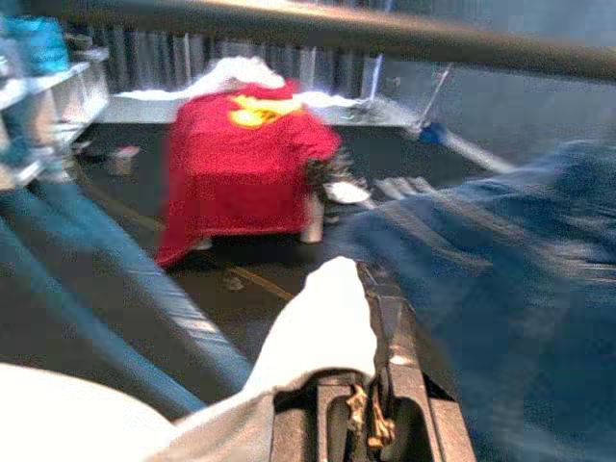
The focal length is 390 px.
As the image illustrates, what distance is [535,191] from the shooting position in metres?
0.291

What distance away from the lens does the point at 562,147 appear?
11.54 inches

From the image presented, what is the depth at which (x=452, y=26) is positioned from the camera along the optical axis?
0.684 feet

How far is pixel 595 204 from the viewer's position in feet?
0.893

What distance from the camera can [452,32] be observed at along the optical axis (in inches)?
8.14

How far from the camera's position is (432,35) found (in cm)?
20.6

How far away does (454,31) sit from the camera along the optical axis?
207 mm

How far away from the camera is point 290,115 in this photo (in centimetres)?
146.1

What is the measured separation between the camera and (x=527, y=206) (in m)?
0.294
